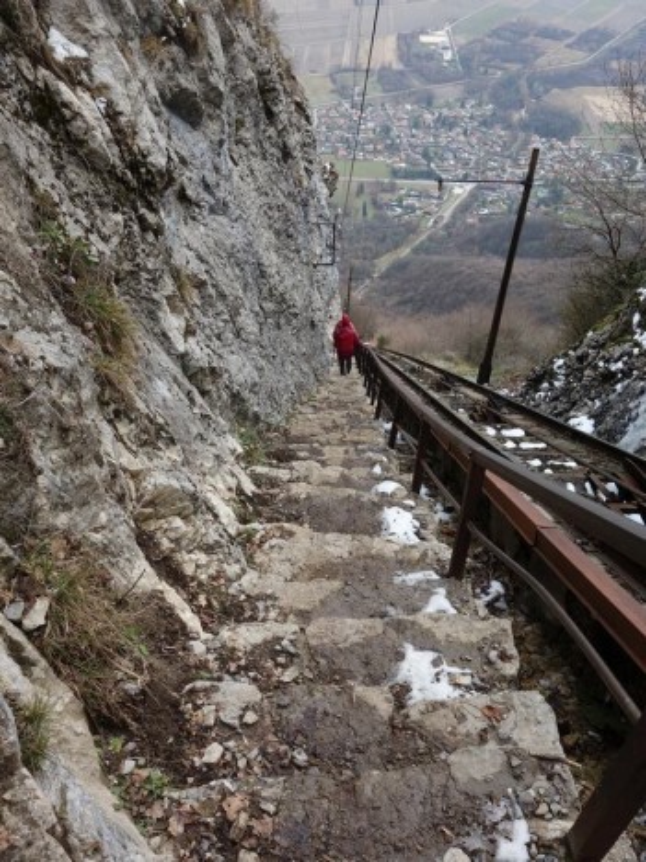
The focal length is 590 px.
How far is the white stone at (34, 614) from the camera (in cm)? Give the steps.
Opposite edges: (49, 597), (24, 631)
Actual span ≈ 17.5 cm
Span in pixels = √((49 - 24)² + (631 - 597)²) = 42 px
Distance = focal length · actual span / span in pixels = 590 · 17.5 / 42 = 245.8 cm
